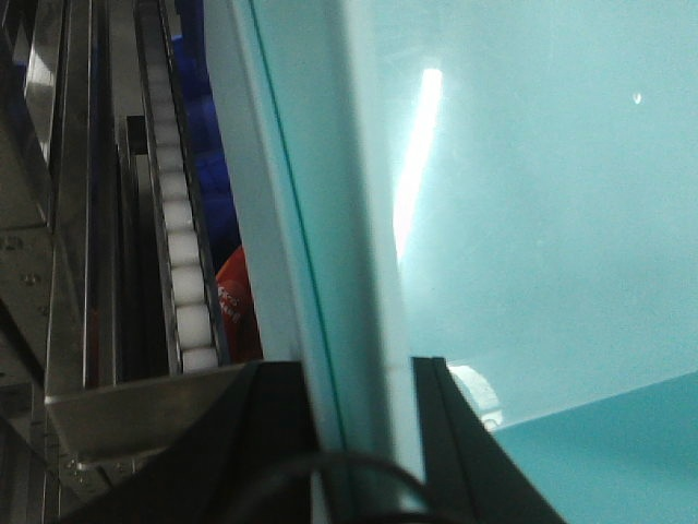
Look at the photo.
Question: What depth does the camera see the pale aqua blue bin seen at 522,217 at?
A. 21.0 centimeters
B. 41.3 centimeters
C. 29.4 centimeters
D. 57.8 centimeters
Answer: A

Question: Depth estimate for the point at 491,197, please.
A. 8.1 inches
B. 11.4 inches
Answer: A

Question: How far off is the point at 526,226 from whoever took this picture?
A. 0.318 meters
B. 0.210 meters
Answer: B

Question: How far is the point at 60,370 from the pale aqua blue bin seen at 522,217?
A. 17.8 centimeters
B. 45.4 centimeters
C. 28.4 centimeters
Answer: C

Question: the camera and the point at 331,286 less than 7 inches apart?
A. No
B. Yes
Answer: B

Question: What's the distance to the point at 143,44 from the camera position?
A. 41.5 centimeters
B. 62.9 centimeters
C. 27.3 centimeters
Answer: B

